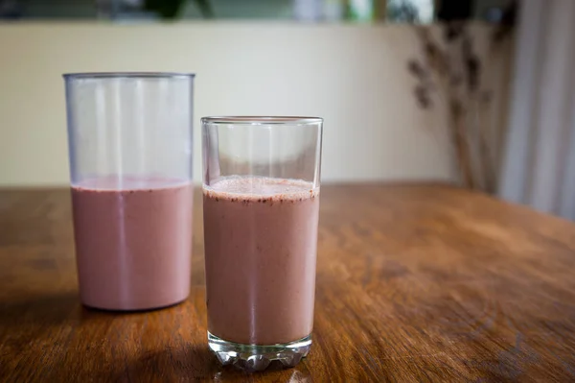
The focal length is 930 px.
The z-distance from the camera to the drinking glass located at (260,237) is 51 centimetres.
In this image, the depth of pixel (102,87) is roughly 59 centimetres.
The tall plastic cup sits 60 centimetres from the camera.
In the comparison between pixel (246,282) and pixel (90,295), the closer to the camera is pixel (246,282).
